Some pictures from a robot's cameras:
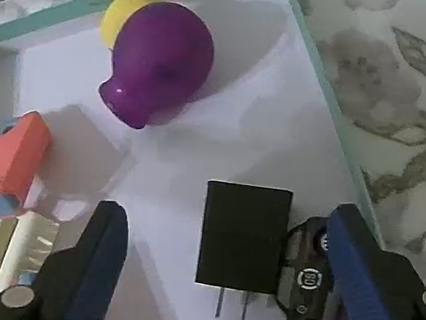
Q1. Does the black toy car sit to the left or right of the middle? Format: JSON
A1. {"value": "right"}

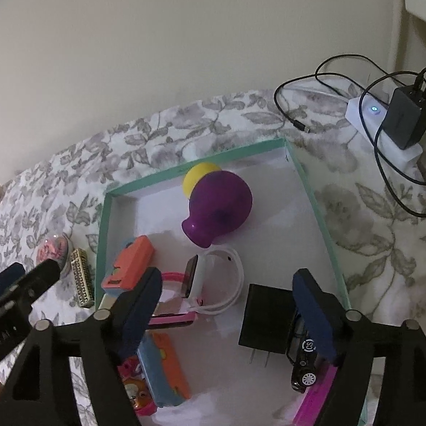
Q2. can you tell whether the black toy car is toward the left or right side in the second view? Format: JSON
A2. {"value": "right"}

